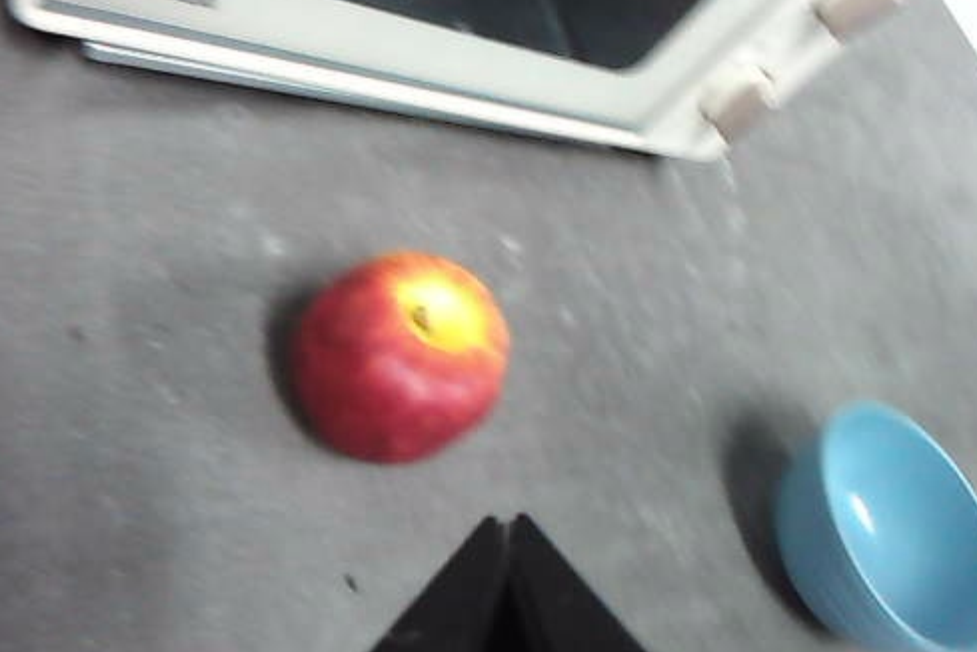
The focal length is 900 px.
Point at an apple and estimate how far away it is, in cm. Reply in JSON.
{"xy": [398, 355], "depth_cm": 29.5}
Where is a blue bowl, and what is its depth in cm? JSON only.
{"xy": [886, 535], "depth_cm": 47.5}
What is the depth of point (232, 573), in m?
0.295
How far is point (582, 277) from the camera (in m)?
0.467
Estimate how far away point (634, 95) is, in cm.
46.6
